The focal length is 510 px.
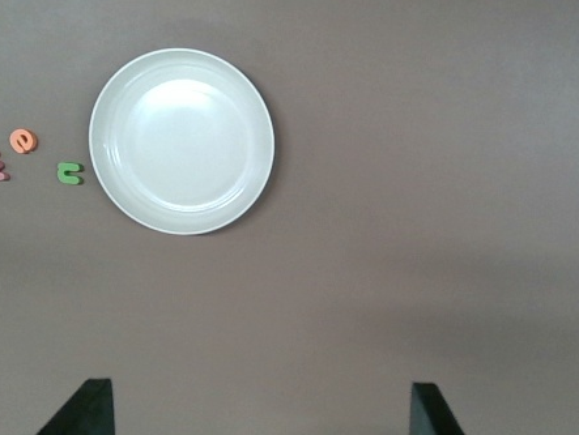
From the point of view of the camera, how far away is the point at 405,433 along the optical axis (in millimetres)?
627

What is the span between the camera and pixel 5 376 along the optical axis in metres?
0.625

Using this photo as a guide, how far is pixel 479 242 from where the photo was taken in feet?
1.905

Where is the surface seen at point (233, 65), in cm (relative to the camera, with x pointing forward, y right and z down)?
(54.9, -6.1, -16.5)

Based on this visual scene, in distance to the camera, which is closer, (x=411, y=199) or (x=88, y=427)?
(x=88, y=427)

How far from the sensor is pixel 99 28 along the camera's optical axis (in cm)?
54.4

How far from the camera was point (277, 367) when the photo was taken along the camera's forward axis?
615 mm

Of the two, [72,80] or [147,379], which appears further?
[147,379]

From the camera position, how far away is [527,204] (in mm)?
571

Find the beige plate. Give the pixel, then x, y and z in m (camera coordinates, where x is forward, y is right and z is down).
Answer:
(183, 140), at (0.561, -0.117, -0.086)

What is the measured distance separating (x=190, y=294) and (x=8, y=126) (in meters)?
0.278

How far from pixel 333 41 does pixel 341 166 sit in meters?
0.136

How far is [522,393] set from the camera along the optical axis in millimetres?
615

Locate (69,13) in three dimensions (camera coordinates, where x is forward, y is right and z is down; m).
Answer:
(0.542, -0.236, -0.220)

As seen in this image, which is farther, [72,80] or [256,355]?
[256,355]

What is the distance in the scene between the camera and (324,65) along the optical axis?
54.8 cm

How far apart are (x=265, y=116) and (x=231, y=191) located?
0.093m

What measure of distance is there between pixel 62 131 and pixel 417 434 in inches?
21.14
